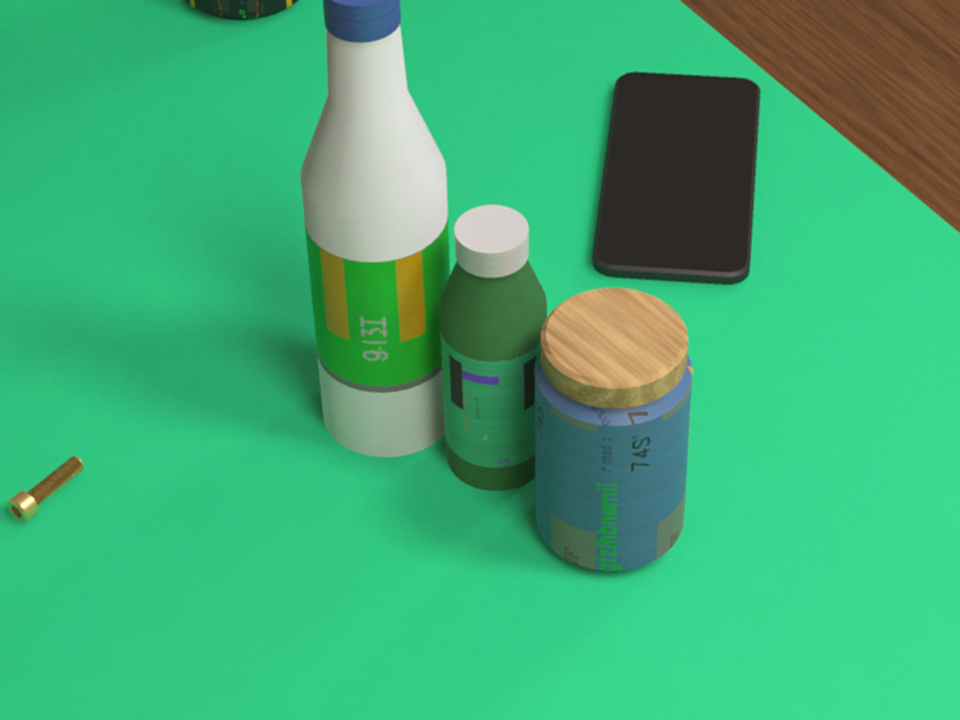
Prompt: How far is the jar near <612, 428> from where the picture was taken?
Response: 92.3 cm.

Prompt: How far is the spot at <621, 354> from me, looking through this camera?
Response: 92.3 cm.

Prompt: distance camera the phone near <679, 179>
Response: 116.3 cm.

